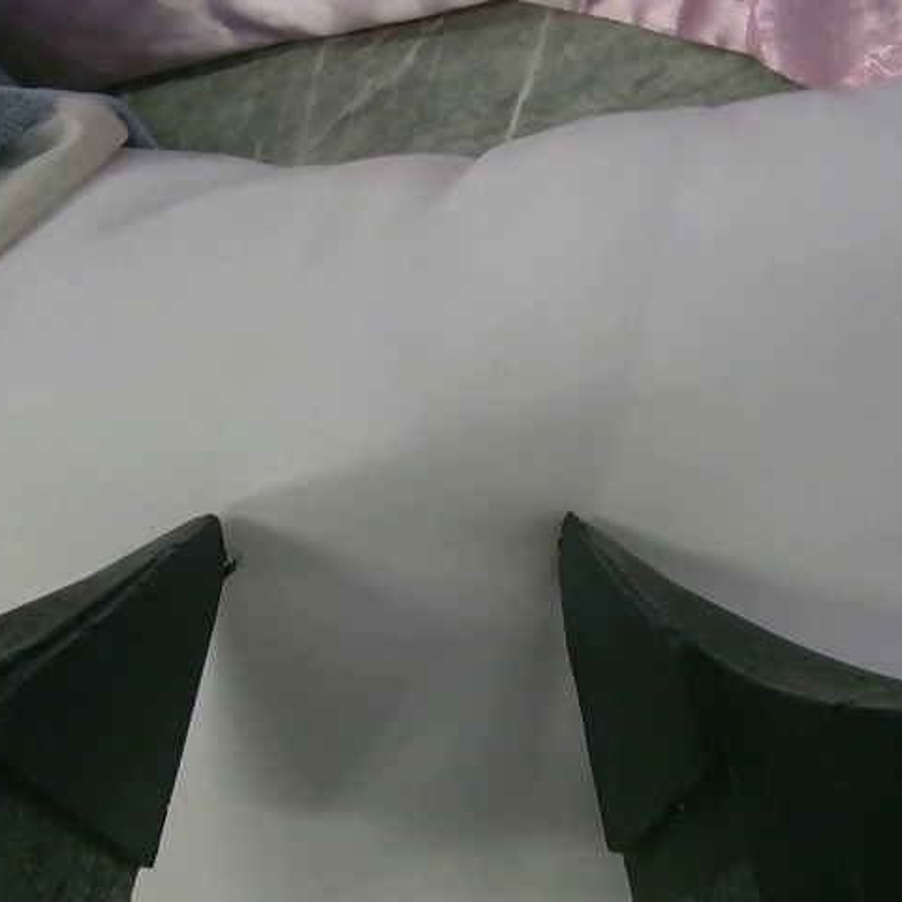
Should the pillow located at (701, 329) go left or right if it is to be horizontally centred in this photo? left
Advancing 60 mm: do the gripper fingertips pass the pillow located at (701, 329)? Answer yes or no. yes
